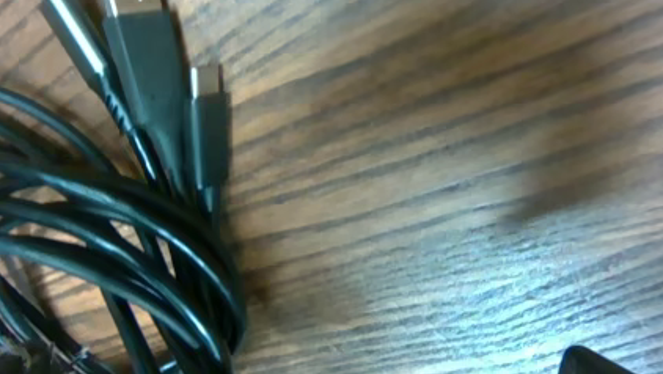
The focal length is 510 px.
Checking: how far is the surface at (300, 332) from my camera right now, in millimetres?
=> 148 mm
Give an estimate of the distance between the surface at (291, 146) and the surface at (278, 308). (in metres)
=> 0.049 m
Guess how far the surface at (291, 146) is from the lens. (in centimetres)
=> 12.8 cm
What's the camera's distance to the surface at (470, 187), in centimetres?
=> 12.2 cm
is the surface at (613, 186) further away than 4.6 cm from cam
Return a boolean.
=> True
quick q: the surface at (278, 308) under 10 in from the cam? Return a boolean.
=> True
